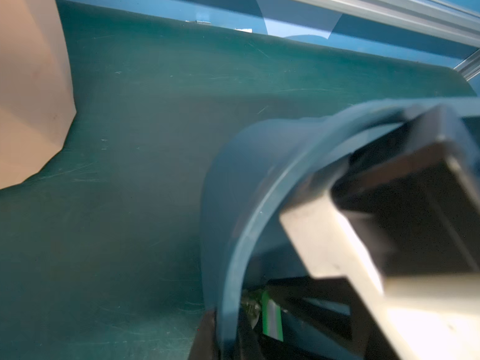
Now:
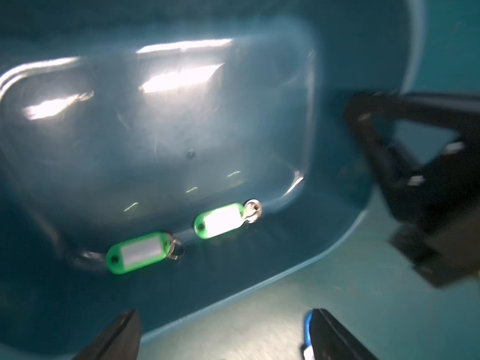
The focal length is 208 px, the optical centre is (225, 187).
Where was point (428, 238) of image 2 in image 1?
moved
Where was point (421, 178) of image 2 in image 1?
moved
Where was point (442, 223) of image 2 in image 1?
moved
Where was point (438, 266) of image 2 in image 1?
moved
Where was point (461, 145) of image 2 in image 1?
moved
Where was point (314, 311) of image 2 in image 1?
on the gripper
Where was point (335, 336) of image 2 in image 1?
on the gripper
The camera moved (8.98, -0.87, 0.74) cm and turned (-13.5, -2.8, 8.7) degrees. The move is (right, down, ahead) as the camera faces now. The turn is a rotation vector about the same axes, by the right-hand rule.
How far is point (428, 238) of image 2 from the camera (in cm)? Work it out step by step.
Same point in image 1: it moved, so can't triangulate
Depth ≈ 10.0 cm
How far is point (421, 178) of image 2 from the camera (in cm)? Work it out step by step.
Same point in image 1: it moved, so can't triangulate
Depth ≈ 10.9 cm
